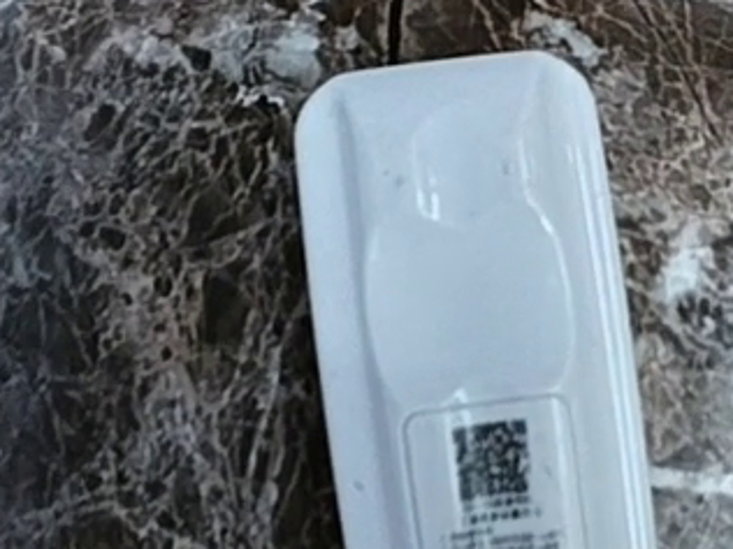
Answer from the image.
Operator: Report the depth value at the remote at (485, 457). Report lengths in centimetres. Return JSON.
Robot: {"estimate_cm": 11.0}
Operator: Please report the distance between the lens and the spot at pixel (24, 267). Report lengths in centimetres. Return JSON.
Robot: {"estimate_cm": 14.6}
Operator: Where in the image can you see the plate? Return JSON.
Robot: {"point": null}
